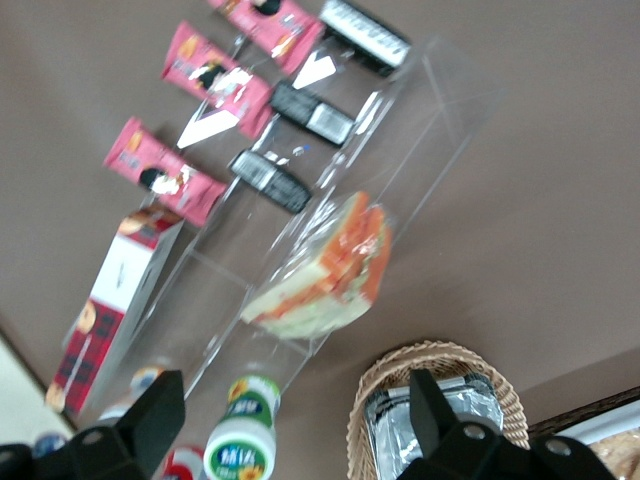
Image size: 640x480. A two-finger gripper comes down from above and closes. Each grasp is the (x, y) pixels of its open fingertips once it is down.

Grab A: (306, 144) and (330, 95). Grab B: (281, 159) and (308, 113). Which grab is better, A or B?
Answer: A

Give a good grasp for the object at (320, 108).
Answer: [[299, 143], [327, 91]]

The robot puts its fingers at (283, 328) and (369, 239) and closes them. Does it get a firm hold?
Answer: No

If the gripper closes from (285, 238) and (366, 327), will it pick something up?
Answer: Yes

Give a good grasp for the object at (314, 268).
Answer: [[275, 262], [350, 330]]

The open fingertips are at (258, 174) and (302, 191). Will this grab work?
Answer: No

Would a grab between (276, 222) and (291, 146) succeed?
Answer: No

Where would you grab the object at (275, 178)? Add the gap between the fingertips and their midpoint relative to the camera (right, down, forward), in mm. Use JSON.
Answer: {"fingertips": [[260, 201], [290, 156]], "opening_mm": 51, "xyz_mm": [-46, -57, 361]}

